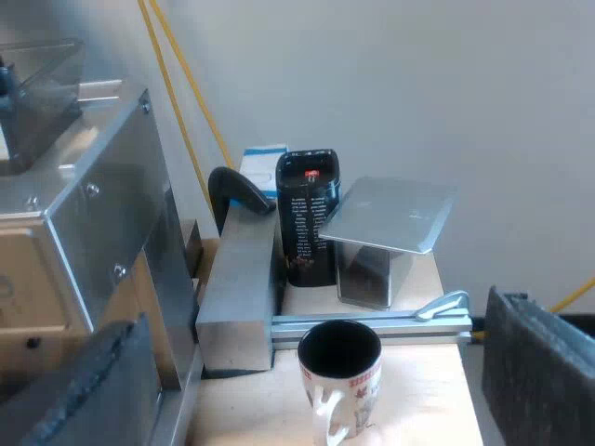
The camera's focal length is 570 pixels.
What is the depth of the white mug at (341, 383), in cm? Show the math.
True size ≈ 7.1 cm
Opposite edges: (303, 383), (378, 383)
Size in the image = 378 - 303 = 75 px
Distance = focal length * true size / size in the image = 570 * 7.1 / 75 = 54.0 cm
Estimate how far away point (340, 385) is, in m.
0.514
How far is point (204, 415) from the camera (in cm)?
61.7
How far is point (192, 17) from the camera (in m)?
1.077
